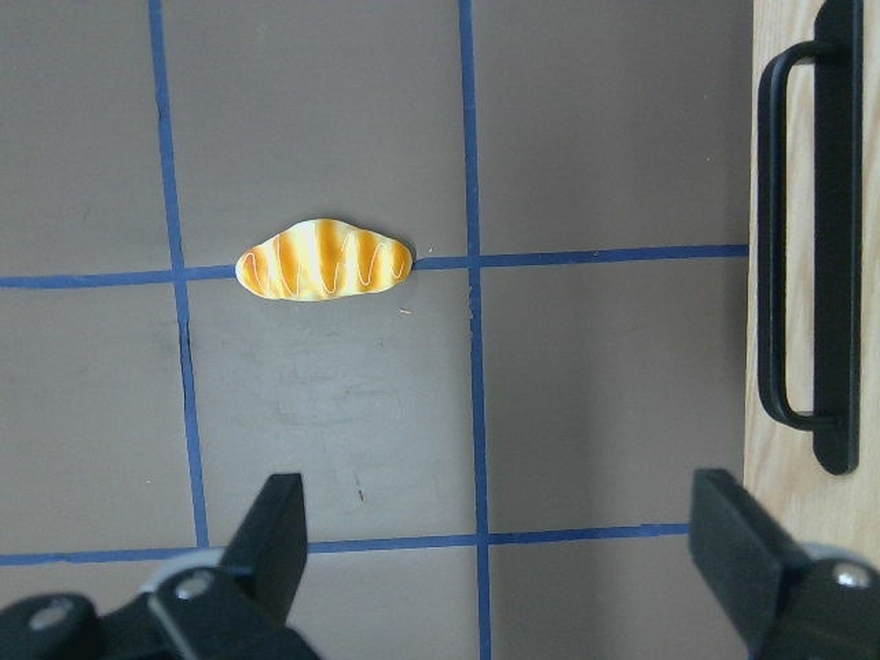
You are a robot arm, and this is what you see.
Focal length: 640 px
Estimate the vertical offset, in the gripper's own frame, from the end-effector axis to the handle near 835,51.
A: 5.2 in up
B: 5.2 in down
A: 5.2 in up
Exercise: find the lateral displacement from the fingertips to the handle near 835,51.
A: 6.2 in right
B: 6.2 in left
A: 6.2 in right
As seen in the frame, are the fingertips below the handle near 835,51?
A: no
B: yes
B: yes
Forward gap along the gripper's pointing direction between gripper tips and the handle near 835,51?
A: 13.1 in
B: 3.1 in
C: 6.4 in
C: 6.4 in
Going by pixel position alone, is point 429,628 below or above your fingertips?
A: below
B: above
A: below
